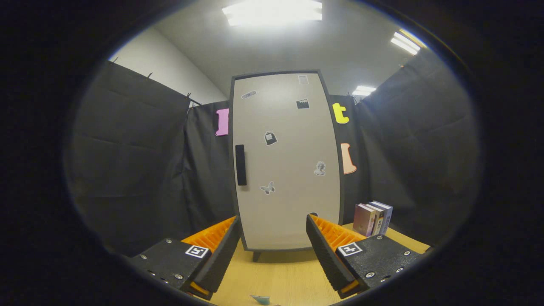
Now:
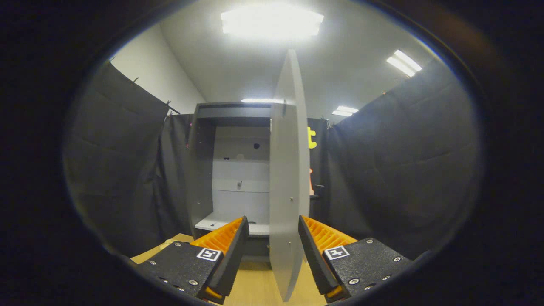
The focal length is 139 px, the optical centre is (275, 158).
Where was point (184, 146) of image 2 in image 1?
[212, 133]
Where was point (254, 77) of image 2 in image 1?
[268, 64]
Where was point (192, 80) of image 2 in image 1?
[205, 73]
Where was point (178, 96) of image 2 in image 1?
[195, 88]
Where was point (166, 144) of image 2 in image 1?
[193, 133]
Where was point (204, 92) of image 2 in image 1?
[219, 84]
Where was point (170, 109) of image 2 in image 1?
[191, 101]
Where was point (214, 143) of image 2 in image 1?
hidden
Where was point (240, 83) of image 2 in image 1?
[255, 71]
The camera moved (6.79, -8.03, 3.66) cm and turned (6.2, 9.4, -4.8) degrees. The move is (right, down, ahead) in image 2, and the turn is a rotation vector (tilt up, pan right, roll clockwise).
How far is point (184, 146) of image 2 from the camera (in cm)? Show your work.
Same point in image 1: (212, 133)
Lens distortion: too large to triangulate
Estimated depth ≈ 108.1 cm
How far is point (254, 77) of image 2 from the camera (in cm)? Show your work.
Same point in image 1: (268, 64)
Lens distortion: too large to triangulate
Estimated depth ≈ 211.4 cm
